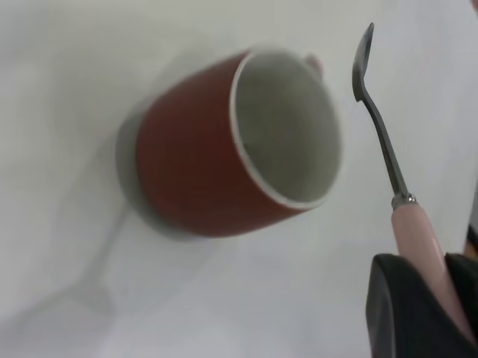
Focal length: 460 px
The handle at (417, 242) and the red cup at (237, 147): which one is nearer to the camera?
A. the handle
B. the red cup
A
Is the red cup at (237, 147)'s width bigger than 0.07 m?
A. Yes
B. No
A
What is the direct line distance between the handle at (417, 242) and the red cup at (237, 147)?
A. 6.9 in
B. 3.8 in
B
